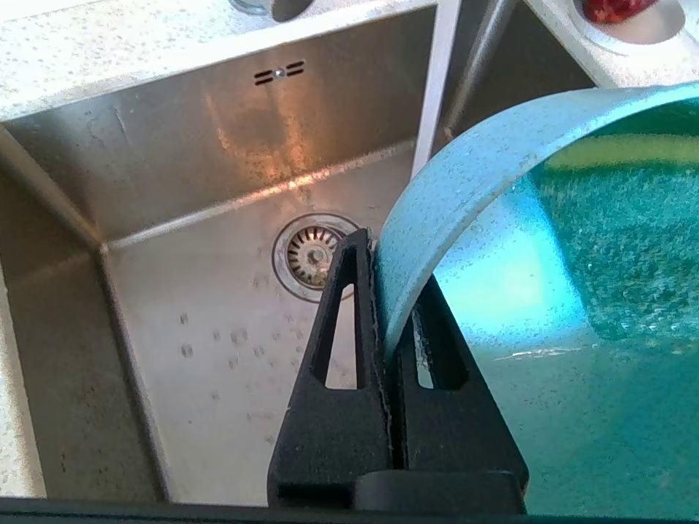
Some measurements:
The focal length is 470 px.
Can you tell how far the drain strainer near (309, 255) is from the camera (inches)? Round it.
22 inches
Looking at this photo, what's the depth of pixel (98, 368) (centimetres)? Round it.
42 centimetres
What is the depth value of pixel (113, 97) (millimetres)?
398 millimetres
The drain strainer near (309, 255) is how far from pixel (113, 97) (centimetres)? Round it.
27 centimetres
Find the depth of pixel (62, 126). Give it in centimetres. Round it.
40 centimetres
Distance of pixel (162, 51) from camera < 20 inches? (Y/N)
Y
